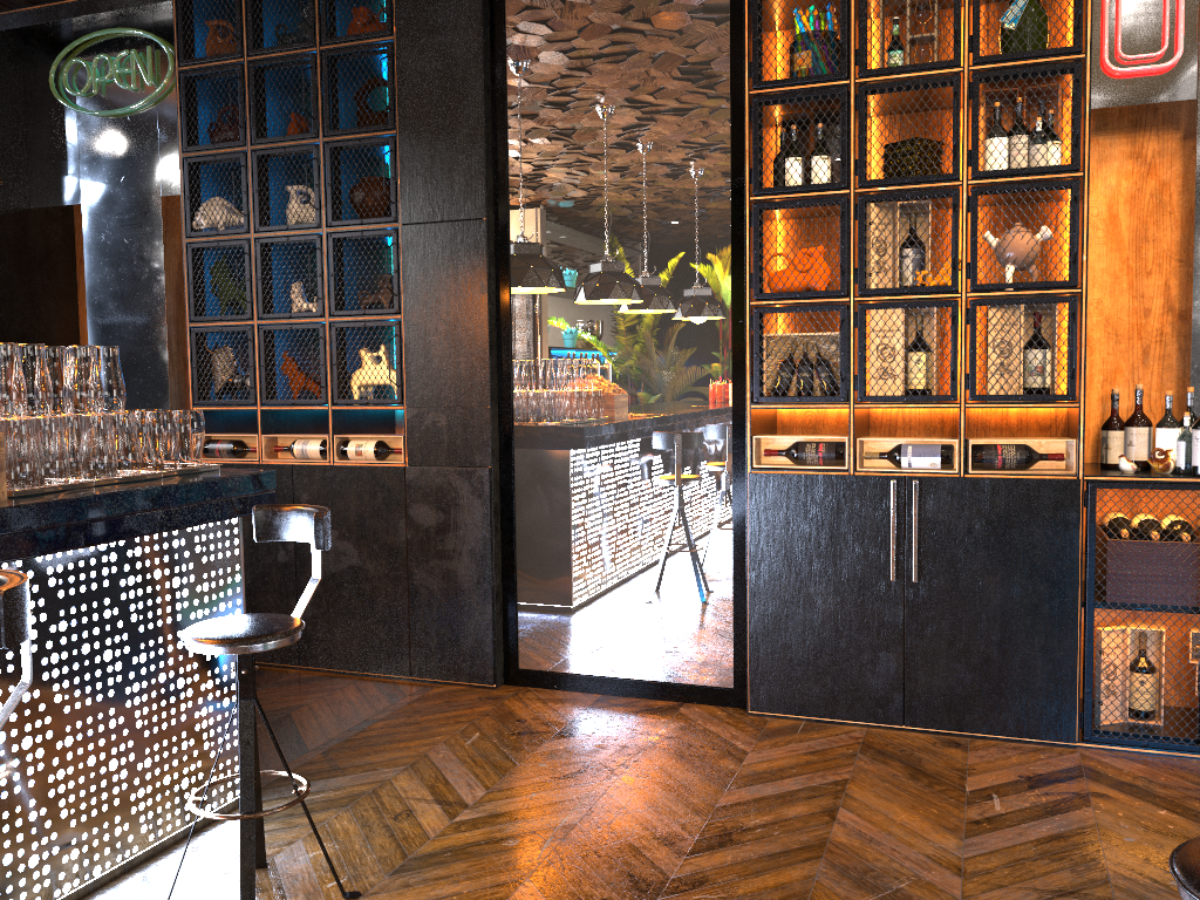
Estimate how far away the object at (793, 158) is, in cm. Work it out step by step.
Edges: (794, 123), (794, 186)
True span ≈ 27.0 cm
Apparent span = 186 - 123 = 63 px
Focal length ≈ 1040 px
Depth = focal length * true span / apparent span = 1040 * 27.0 / 63 = 445.7 cm
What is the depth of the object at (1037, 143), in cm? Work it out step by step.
Edges: (1038, 113), (1039, 167)
True span ≈ 21.1 cm
Apparent span = sqrt((1039 - 1038)^2 + (167 - 113)^2) = 54 px
Depth = focal length * true span / apparent span = 1040 * 21.1 / 54 = 406.4 cm
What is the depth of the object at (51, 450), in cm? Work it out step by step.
Edges: (52, 415), (60, 483)
True span ≈ 19.7 cm
Apparent span = sqrt((60 - 52)^2 + (483 - 415)^2) = 68 px
Depth = focal length * true span / apparent span = 1040 * 19.7 / 68 = 301.3 cm
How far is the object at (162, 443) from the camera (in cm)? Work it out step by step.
Edges: (161, 409), (163, 469)
True span ≈ 20.1 cm
Apparent span = sqrt((163 - 161)^2 + (469 - 409)^2) = 60 px
Depth = focal length * true span / apparent span = 1040 * 20.1 / 60 = 348.4 cm
